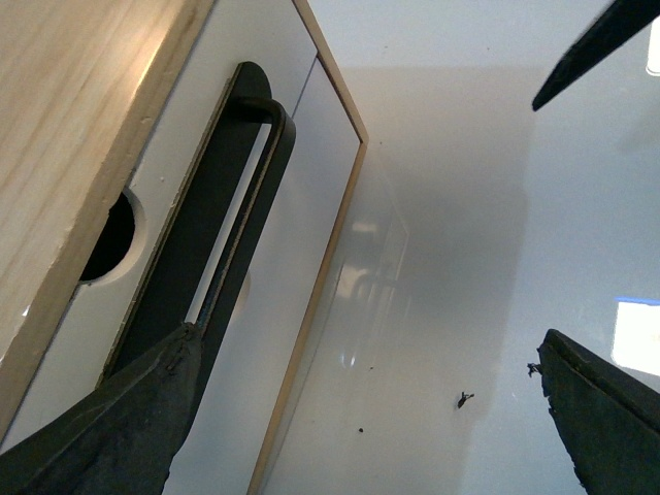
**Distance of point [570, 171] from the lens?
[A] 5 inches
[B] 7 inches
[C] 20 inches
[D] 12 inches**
D

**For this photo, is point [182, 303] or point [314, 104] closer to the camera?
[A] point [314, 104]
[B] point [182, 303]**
B

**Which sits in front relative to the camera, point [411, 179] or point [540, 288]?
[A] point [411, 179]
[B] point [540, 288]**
B

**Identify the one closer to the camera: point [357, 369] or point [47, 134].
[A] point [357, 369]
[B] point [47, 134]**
B

